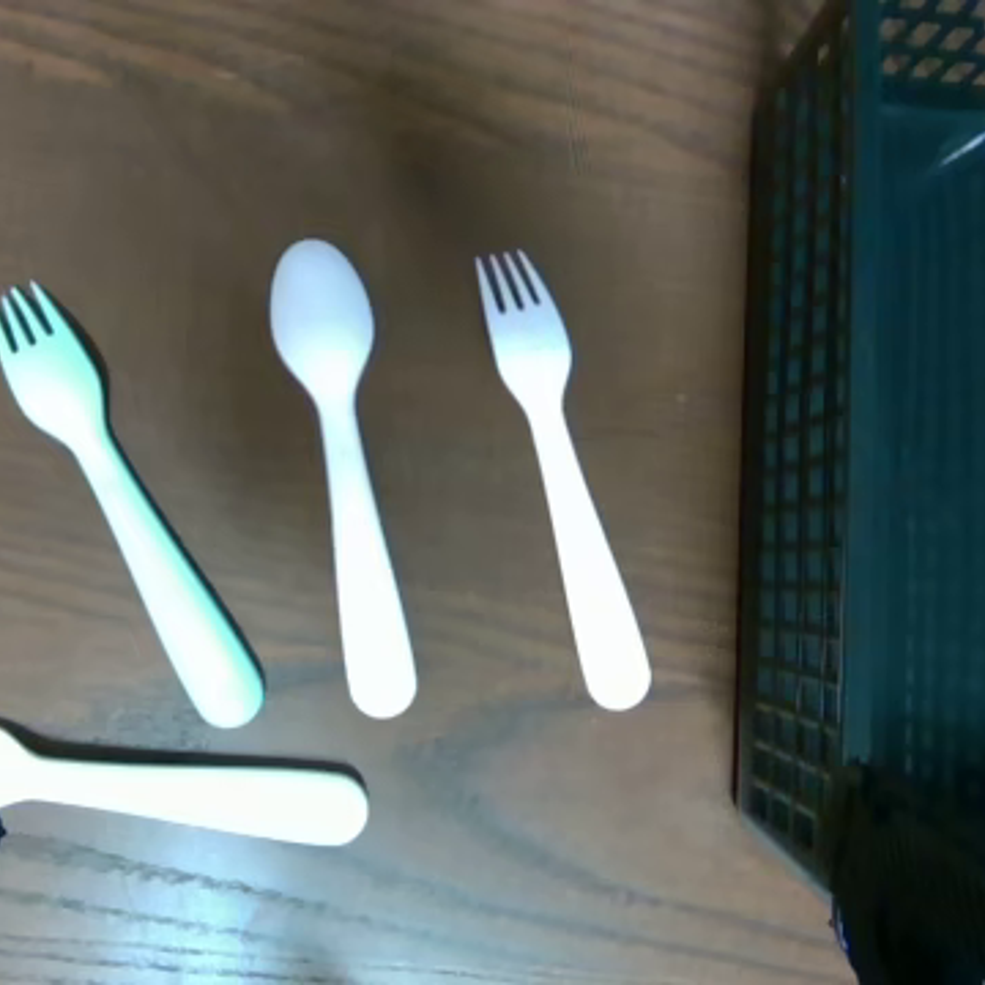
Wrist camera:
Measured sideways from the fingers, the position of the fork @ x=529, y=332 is 4.5 cm to the right.
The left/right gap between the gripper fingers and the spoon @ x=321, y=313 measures 2.5 cm to the left.
